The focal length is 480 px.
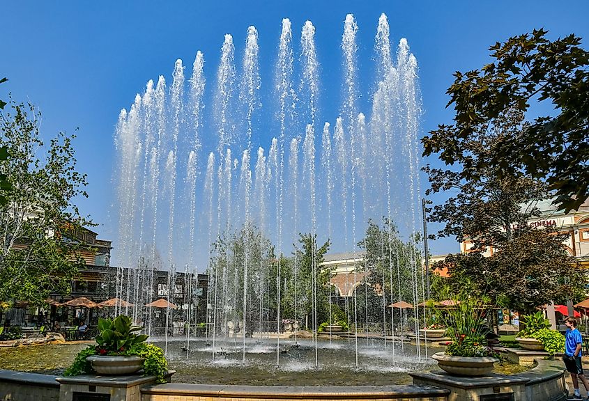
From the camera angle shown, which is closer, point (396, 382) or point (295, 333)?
point (396, 382)

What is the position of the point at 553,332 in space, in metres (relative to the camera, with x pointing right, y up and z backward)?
(8.87, -4.53, -16.61)

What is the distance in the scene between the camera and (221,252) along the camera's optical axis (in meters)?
39.1

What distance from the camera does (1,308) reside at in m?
28.0

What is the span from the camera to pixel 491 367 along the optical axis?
328 inches

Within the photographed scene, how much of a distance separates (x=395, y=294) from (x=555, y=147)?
114 feet

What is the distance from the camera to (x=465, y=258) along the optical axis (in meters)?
22.3

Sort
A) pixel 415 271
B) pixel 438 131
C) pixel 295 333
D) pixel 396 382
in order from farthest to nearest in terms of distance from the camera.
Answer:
pixel 415 271, pixel 295 333, pixel 396 382, pixel 438 131

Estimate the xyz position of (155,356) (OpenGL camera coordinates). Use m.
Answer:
(-2.47, -2.78, -8.63)

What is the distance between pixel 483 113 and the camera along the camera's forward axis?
282 inches

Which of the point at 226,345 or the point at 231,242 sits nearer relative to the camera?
the point at 226,345

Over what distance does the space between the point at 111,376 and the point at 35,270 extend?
653 inches

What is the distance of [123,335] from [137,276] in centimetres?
3076

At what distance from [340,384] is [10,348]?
640 inches

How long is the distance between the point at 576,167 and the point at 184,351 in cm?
1668

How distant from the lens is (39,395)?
335 inches

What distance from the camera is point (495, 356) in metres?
9.80

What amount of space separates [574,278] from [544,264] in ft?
9.51

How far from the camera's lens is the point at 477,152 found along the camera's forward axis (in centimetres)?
2198

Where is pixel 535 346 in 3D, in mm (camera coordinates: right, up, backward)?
(8280, -5014, -16625)

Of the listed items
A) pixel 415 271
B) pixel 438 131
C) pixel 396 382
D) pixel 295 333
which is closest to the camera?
pixel 438 131

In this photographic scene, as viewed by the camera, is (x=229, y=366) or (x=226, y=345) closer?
(x=229, y=366)

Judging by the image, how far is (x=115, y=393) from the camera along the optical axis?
7688 millimetres
